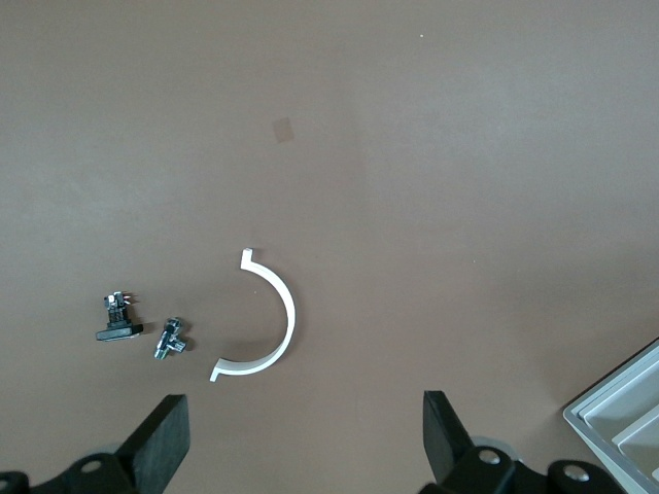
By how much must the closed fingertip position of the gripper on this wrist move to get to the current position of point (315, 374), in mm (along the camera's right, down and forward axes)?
(-14, 115, 412)

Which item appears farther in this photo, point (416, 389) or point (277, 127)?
point (416, 389)

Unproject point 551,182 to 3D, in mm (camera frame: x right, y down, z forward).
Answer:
(294, -93, 533)

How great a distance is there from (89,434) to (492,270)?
642 millimetres

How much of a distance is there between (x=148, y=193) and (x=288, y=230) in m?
0.20

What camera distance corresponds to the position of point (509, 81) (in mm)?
516

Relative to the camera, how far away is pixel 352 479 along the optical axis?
59.9 cm

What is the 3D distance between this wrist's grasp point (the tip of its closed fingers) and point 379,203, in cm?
40.4

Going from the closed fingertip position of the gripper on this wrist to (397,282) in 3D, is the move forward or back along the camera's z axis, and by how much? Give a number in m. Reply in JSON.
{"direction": "forward", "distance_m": 0.391}

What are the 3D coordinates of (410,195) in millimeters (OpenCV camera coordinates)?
(105, -76, 538)

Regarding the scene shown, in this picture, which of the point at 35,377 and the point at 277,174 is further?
the point at 35,377

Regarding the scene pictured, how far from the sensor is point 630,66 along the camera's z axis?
0.51 m

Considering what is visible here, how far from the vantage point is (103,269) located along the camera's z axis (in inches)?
22.08

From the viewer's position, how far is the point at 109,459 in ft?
0.35

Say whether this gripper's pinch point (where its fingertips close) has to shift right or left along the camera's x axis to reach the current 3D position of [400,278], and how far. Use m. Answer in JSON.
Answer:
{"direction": "right", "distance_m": 0.104}

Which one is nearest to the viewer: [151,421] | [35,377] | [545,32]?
[151,421]

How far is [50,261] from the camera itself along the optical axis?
0.56 m

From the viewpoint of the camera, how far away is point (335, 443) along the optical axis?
1.939ft

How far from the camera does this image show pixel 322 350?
1.873ft

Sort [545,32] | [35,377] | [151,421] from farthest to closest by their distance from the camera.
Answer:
[35,377] → [545,32] → [151,421]

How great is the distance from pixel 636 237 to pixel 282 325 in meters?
0.50

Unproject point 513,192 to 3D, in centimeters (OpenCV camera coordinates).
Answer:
(24.3, -7.9, 53.5)

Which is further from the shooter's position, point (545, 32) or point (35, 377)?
point (35, 377)

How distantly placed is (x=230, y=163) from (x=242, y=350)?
0.26 meters

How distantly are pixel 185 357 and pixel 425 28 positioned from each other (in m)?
0.56

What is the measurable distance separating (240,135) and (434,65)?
27.0 centimetres

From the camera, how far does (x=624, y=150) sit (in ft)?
1.72
